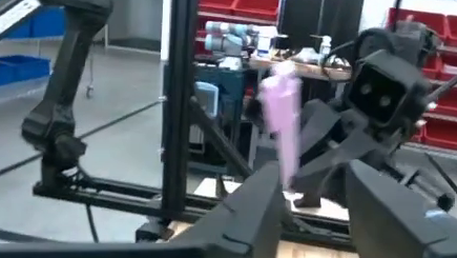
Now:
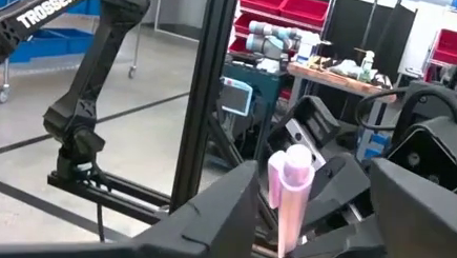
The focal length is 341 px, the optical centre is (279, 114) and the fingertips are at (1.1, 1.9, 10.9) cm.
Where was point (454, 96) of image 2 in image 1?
[392, 35]
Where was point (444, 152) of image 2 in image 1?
[386, 76]
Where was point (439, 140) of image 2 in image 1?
[380, 69]
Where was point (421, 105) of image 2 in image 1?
[364, 48]
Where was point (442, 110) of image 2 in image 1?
[382, 46]
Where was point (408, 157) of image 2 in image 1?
[360, 89]
